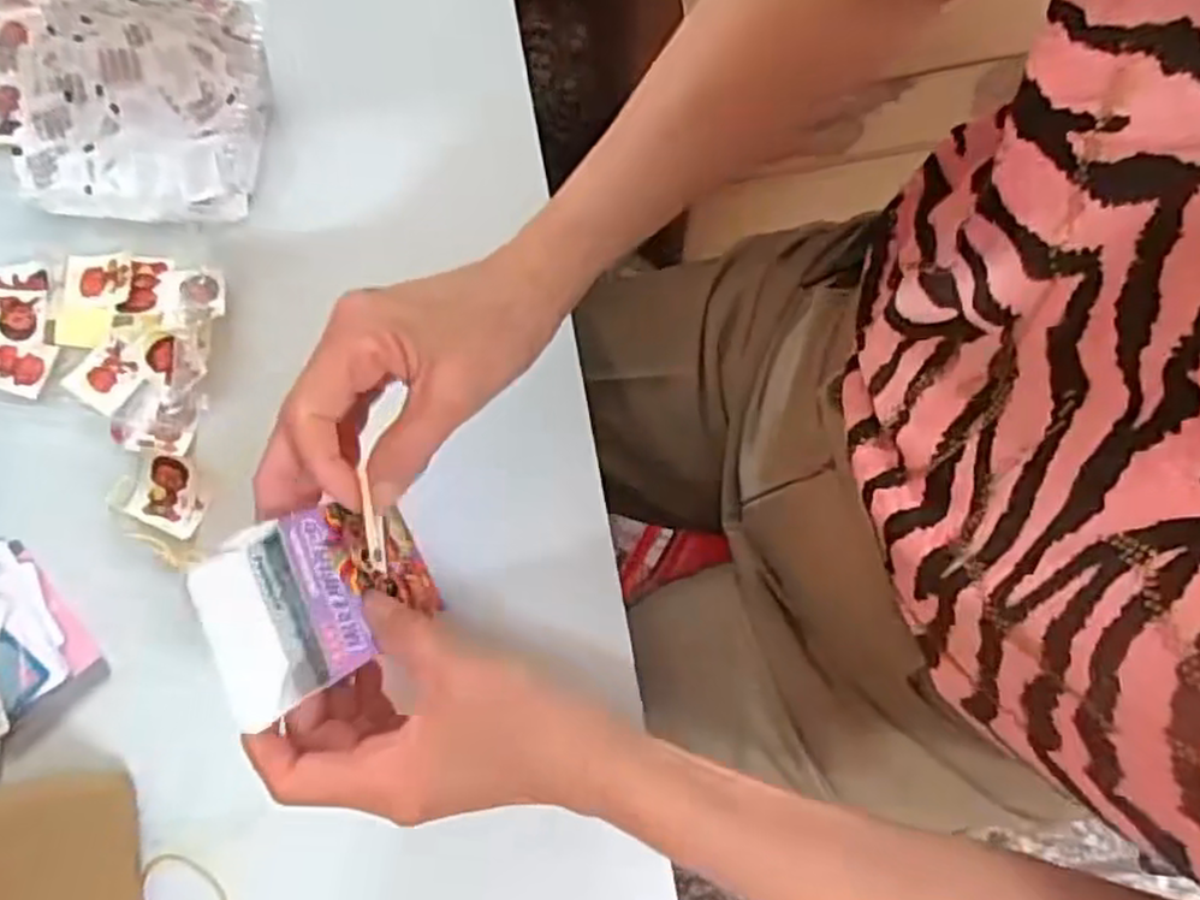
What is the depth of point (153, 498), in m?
0.446
